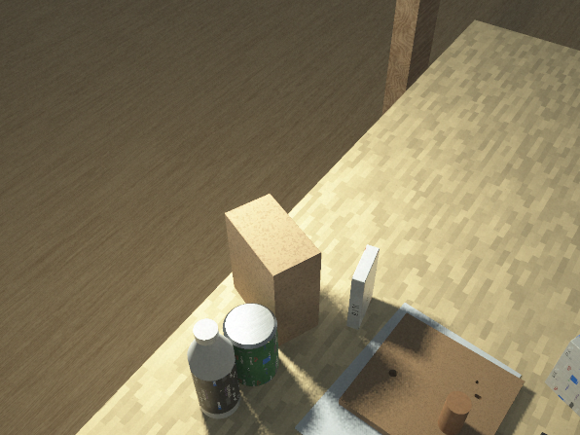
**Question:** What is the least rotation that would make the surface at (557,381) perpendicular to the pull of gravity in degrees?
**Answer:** 90

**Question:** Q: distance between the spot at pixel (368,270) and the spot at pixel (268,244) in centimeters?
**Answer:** 15.1

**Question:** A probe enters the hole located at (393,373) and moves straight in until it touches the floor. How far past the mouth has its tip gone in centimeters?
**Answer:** 1.1

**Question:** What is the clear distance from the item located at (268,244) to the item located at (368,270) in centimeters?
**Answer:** 4.4

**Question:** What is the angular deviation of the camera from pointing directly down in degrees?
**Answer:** 44

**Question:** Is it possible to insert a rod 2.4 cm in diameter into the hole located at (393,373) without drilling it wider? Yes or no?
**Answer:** no

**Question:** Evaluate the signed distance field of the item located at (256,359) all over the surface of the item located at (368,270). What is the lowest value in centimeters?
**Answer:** 12.0

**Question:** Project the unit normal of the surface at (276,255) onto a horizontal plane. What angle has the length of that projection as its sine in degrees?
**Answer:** 0

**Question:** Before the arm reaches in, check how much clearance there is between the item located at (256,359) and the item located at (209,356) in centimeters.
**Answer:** 0.5

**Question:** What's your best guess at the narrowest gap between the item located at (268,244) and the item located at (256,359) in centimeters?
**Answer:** 0.8

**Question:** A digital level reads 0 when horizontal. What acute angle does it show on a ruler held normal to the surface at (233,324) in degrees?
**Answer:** 90

